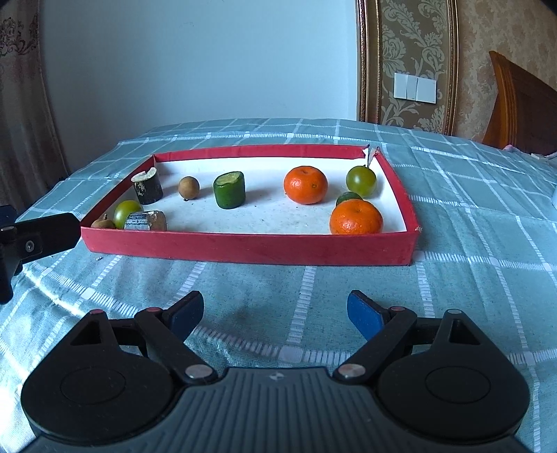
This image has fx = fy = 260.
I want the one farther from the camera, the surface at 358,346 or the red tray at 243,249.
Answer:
red tray at 243,249
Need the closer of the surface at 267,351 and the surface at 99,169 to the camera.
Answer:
surface at 267,351
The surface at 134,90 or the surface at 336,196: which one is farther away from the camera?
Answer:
surface at 134,90
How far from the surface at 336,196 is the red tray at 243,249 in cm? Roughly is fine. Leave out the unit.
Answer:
14
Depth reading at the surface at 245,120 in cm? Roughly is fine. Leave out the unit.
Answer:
63
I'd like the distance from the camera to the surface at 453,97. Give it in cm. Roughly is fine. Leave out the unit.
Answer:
70
